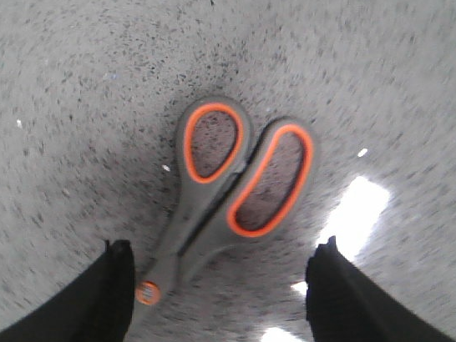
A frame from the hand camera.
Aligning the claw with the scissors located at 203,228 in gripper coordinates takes 0.9 centimeters left and 4.0 centimeters down.
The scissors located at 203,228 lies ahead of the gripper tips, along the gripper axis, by 9.0 centimeters.
